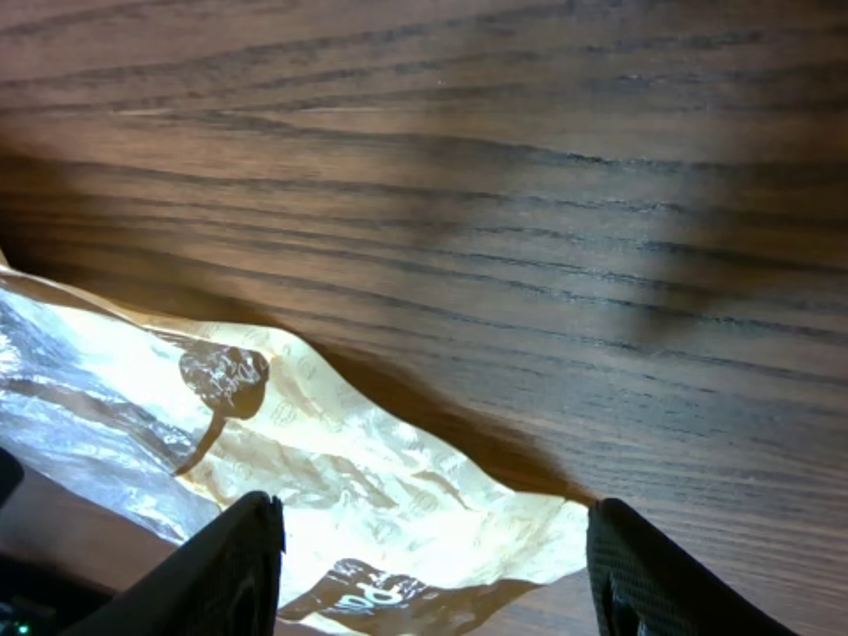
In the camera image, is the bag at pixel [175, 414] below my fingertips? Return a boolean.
False
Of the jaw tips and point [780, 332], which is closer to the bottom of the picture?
The jaw tips
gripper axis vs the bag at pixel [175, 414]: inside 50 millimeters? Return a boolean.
False
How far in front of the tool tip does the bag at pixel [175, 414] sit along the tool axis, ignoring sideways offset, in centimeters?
4.4 centimeters
